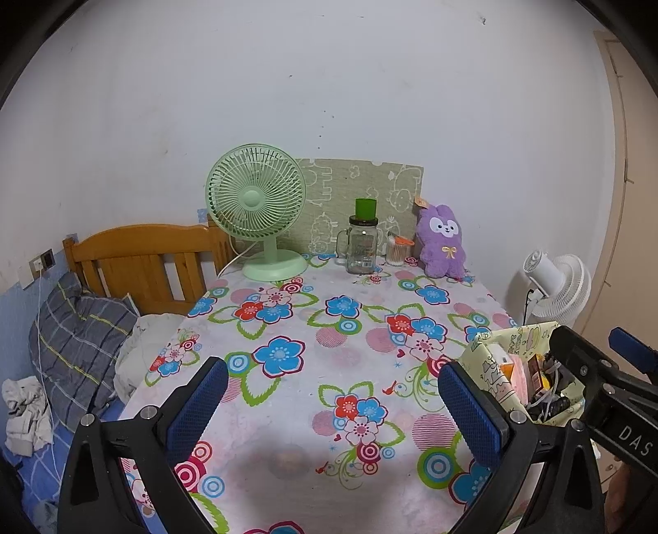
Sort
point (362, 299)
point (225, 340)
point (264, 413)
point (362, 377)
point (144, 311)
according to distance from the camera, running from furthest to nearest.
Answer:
point (144, 311) > point (362, 299) > point (225, 340) > point (362, 377) > point (264, 413)

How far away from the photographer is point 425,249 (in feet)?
2.12

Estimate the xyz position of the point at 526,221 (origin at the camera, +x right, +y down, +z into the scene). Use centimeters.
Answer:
(70.7, -24.0, 69.7)

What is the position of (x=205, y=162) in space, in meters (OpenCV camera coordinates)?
(-0.379, -0.374, 0.625)

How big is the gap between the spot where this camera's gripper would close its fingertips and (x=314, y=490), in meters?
0.19

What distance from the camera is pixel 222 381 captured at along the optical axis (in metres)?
0.10

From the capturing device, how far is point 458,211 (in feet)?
2.29

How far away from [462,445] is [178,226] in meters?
0.88

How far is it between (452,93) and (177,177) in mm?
888

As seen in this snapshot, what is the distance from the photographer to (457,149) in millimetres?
607

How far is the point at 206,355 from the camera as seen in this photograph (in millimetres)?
371

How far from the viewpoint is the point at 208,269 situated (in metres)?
0.78

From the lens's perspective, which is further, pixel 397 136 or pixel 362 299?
pixel 397 136

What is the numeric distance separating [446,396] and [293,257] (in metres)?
0.61

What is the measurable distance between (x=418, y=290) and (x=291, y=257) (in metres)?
0.34

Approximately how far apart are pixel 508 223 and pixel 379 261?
1.639 feet

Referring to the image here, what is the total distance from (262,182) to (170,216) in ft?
1.54

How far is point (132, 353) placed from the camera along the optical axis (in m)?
0.45

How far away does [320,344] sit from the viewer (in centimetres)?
40.9

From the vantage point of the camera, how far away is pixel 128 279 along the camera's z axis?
764 mm

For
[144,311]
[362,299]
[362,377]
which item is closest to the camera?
[362,377]

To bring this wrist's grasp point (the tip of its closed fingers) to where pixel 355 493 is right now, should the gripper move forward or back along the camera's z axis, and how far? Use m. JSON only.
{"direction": "forward", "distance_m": 0.066}

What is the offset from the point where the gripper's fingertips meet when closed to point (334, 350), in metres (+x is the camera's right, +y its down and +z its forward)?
(0.004, 0.067, 0.268)

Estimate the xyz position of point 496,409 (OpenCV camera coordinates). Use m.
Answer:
(0.058, 0.043, 0.067)

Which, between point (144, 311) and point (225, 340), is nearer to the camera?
point (225, 340)

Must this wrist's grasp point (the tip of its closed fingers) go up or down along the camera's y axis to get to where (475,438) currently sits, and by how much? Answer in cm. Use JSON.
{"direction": "down", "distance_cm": 1.9}

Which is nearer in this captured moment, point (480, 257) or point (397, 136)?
point (397, 136)
